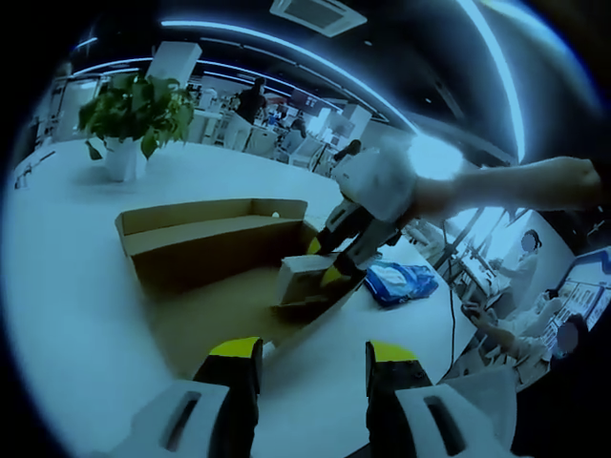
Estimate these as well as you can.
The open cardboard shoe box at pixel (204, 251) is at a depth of 225 millimeters.
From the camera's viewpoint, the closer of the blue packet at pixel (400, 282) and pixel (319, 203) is the blue packet at pixel (400, 282).
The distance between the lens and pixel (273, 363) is 217 millimeters.
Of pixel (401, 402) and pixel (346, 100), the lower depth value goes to pixel (401, 402).
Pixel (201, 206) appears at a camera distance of 333 millimeters.
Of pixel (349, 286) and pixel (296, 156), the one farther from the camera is pixel (296, 156).
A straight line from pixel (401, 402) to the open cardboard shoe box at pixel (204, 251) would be 247 millimeters long.
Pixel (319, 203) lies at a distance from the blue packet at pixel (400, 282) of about 437 millimeters.
